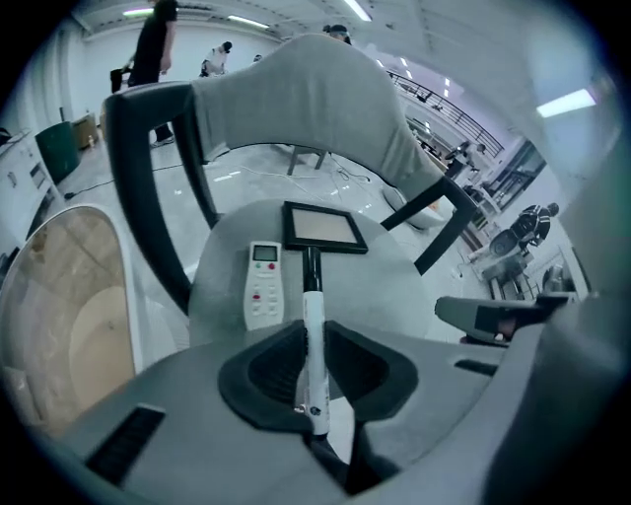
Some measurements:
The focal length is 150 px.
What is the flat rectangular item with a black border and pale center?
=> A picture frame
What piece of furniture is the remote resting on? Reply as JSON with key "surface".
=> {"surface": "chair"}
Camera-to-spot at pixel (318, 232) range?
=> 10.3 inches
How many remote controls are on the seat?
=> One
